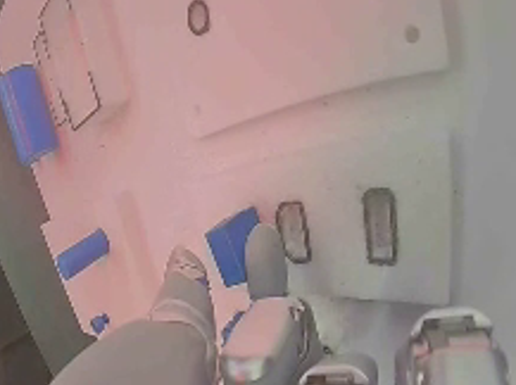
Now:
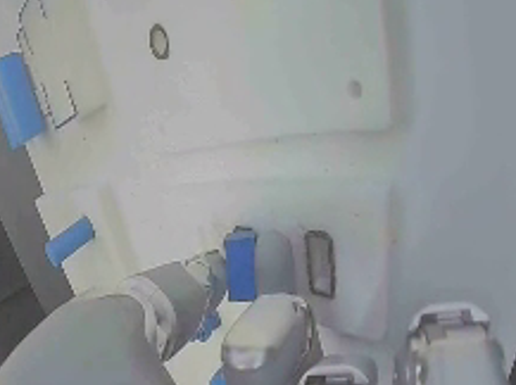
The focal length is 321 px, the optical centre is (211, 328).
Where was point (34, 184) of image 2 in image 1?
[40, 210]
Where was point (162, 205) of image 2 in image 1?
[191, 201]
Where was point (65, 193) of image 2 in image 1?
[76, 210]
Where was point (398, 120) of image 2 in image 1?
[450, 65]
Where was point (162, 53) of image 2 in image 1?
[201, 28]
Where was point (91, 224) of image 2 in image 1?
[105, 236]
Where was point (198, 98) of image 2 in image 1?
[241, 68]
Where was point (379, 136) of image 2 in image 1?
[432, 84]
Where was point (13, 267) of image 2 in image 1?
[10, 318]
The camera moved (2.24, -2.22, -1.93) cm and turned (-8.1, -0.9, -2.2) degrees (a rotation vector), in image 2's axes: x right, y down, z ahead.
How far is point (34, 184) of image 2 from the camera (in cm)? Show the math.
In image 1: (40, 210)
Lens distortion: too large to triangulate
Depth by eye ~ 33.6 cm
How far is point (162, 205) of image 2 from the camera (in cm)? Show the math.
In image 1: (191, 201)
Lens distortion: too large to triangulate
Depth by eye ~ 17.9 cm
